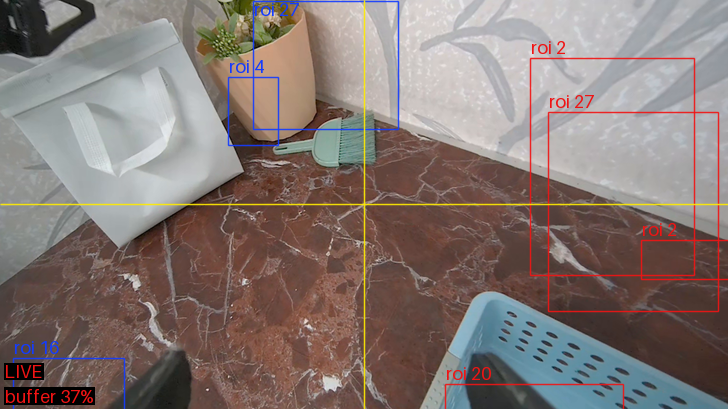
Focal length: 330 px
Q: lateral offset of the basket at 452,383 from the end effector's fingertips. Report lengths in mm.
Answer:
Right by 98 millimetres.
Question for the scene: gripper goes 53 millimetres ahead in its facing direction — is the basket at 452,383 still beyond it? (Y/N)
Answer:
Y.
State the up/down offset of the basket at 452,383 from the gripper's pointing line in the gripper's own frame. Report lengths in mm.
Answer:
Down by 163 millimetres.
